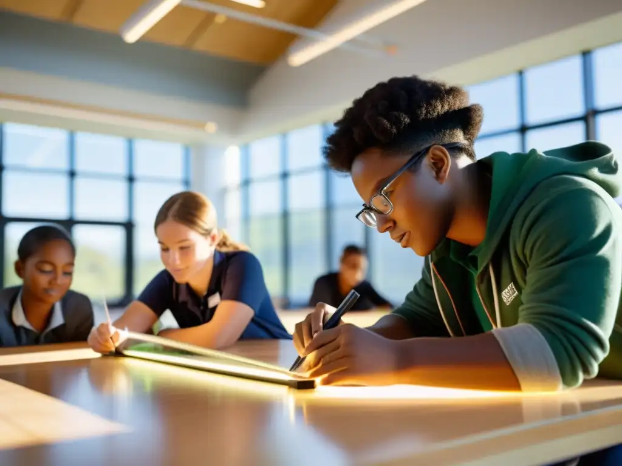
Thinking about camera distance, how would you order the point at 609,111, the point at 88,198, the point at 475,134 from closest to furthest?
the point at 475,134, the point at 609,111, the point at 88,198

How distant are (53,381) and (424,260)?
80 centimetres

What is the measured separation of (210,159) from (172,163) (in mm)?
655

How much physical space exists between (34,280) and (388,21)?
19.9ft

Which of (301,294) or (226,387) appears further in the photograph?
(301,294)

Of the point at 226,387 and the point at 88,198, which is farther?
the point at 88,198

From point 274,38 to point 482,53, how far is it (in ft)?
11.1

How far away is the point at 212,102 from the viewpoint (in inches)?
383

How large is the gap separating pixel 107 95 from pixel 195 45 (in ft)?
4.90

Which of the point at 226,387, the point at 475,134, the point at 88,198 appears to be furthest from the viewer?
the point at 88,198

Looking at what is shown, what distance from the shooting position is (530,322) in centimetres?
85

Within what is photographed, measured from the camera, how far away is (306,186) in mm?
9469

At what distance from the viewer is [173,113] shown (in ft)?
30.5

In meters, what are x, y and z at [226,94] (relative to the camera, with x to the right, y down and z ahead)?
(-1.35, -2.20, 9.80)

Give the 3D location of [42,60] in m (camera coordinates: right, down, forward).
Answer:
(-3.49, -2.24, 8.01)

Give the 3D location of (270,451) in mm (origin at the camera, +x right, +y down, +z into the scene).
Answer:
(-38, 207, 584)

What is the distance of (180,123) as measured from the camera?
8.00 m

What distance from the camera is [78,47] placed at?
324 inches

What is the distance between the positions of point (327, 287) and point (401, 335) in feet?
11.6

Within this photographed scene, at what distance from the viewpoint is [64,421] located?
2.39 ft

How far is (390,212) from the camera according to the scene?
1.08 meters

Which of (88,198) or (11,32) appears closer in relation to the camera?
(11,32)

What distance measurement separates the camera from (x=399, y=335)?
1298 mm
